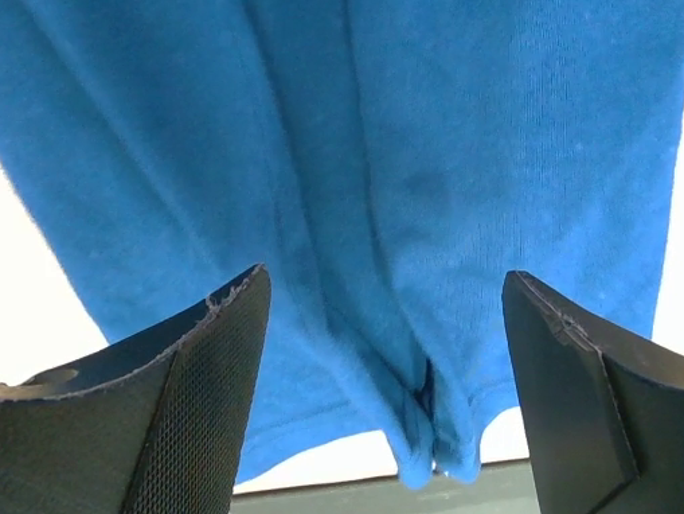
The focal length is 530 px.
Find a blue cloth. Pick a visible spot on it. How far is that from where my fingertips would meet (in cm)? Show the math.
Where the fingertips would meet: pixel (389, 280), depth ~ 14.9 cm
Blue cloth: pixel (395, 98), depth ~ 15.9 cm
Forward = object depth - fingertip depth = 15.9 - 14.9 = 1.0 cm
Right of the fingertips ~ 0.2 cm
Down from the fingertips ~ -5.3 cm
Straight-line distance = sqrt(forward**2 + right**2 + down**2) = sqrt(1.0**2 + 0.2**2 + (-5.3)**2) = 5.4 cm
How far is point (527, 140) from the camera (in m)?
0.175
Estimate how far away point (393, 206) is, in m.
0.178
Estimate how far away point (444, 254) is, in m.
0.190
